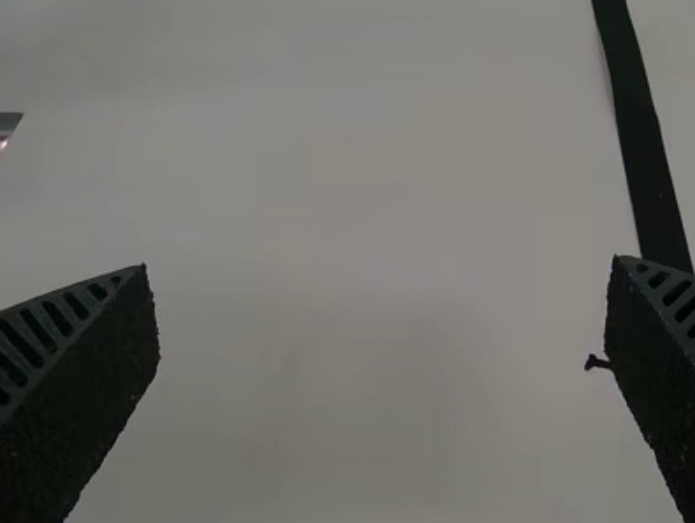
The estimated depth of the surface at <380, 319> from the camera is 32.8 centimetres.
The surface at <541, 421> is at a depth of 28.7 centimetres.
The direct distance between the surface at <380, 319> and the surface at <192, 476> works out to 10.7 centimetres.
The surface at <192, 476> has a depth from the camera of 28.8 centimetres.
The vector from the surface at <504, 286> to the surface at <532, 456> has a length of 8.8 centimetres.
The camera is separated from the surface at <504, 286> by 33.3 centimetres.
